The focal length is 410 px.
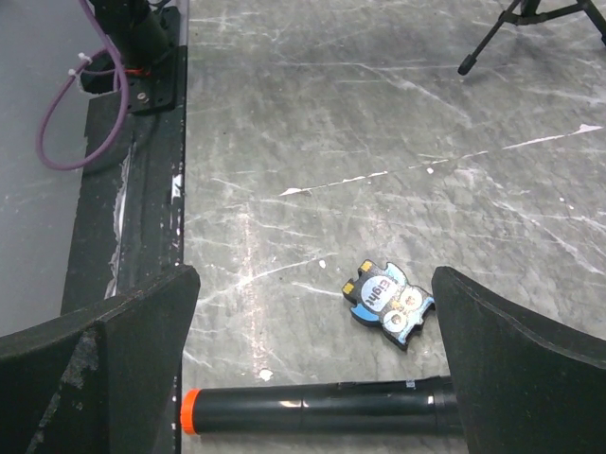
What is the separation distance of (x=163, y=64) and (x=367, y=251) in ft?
1.22

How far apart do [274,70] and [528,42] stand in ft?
0.99

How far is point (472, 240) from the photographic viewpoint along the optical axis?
35.9 cm

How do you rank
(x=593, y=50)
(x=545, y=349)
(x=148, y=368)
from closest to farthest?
(x=545, y=349), (x=148, y=368), (x=593, y=50)

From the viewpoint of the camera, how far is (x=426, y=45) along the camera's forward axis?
484 mm

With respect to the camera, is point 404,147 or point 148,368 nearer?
point 148,368

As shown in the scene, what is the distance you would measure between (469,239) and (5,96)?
62.8cm

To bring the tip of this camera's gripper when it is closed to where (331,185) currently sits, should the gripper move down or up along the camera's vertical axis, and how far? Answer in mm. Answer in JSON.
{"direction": "up", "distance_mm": 60}

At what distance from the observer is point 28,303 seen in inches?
16.29

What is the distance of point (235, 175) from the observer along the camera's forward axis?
44.5cm

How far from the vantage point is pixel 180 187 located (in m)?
0.45

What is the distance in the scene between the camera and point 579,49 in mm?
438

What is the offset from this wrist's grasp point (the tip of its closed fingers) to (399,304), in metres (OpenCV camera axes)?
(0.074, 0.044, 0.178)

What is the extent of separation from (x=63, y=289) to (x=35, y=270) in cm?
4.7

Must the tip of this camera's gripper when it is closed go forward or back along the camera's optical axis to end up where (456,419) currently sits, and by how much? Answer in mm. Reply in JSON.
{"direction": "forward", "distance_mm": 115}

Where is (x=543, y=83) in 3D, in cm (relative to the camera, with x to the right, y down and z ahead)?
(25.9, -15.5, 42.5)

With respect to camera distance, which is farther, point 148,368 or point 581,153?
point 581,153

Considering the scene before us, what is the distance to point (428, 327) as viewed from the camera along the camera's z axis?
0.33 meters

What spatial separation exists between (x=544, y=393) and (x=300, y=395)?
0.25 metres

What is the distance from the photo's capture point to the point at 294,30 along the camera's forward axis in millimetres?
541

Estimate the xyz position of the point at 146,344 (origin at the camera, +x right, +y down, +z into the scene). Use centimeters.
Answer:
(-4.2, 3.2, 11.3)

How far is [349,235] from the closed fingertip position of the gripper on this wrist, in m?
0.24

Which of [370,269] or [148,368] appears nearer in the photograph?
[148,368]

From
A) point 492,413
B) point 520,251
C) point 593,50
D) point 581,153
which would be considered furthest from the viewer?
point 593,50

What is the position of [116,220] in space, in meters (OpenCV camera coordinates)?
(-0.194, -0.007, 0.440)

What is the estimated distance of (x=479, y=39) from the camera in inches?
18.65

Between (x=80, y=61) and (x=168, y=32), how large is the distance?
133 millimetres
